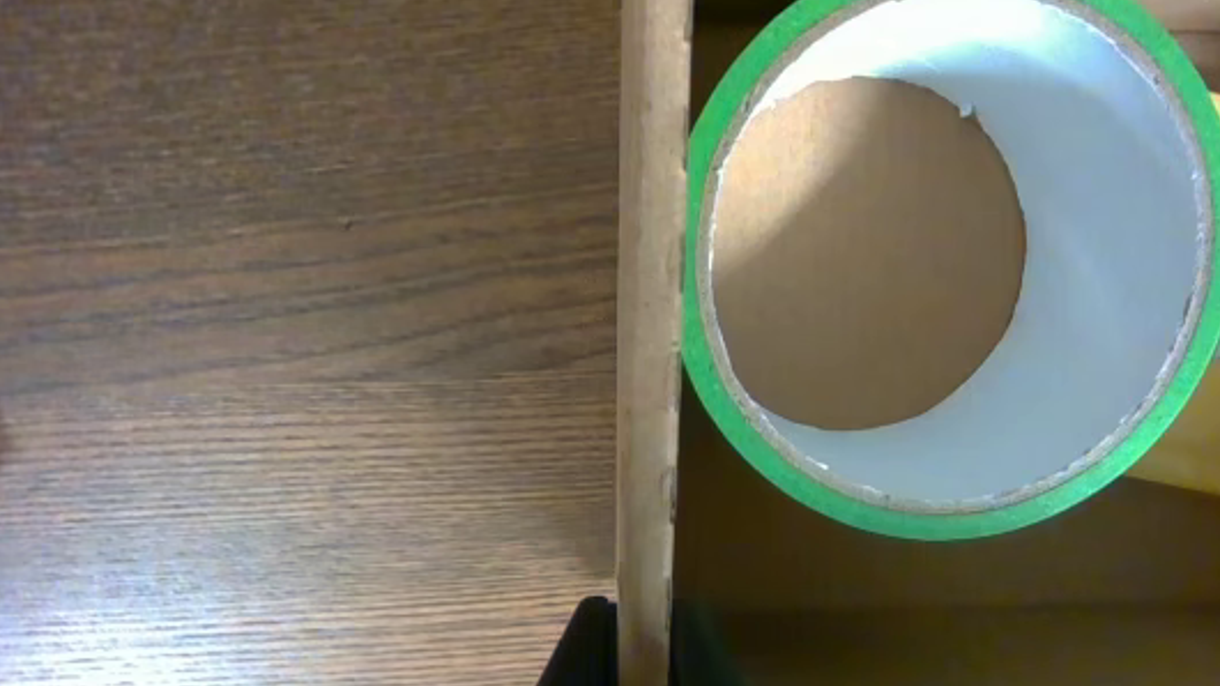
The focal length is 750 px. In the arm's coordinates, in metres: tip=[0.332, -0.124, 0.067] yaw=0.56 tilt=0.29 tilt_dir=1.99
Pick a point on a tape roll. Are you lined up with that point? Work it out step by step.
Tape roll: pixel (1000, 31)
Where the gripper would land: (634, 464)
Error right in the picture ≈ 0.056 m
Error up in the picture ≈ 0.083 m
Picture right, in the arm's axes = (cos(yaw), sin(yaw)) = (cos(0.56), sin(0.56)) = (0.847, 0.531)
Picture up, in the arm's axes = (-sin(yaw), cos(yaw)) = (-0.531, 0.847)
Move = error right * picture right + error up * picture up = 0.056 * (0.847, 0.531) + 0.083 * (-0.531, 0.847) = (0.003, 0.100) m
Goal = tip + move = (0.332, -0.124) + (0.003, 0.100) = (0.335, -0.024) m
Distance to move = sqrt(0.003^2 + 0.100^2) = 0.100 m
Lined up (within 0.02 m)? 0.100 >= 0.02, so no
